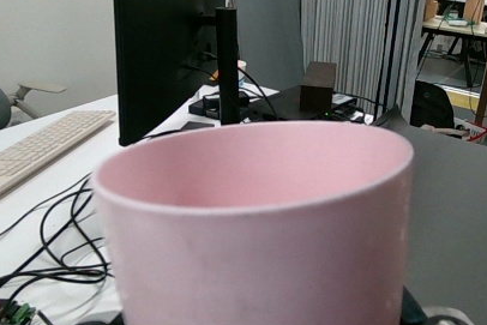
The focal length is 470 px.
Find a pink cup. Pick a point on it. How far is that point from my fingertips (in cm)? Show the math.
Where the fingertips would meet: at (281, 298), depth ≈ 16.4 cm
Pink cup: at (257, 234), depth ≈ 7.9 cm
Ahead = object depth − fingertip depth = 7.9 − 16.4 = -8.5 cm
Right of the fingertips ≈ 0.1 cm
Down from the fingertips ≈ -4.3 cm
Straight-line distance = √(ahead² + right² + down²) = √((-8.5)² + 0.1² + (-4.3)²) = 9.5 cm
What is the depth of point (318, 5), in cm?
257.3
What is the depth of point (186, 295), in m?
0.084
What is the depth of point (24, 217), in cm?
79.7
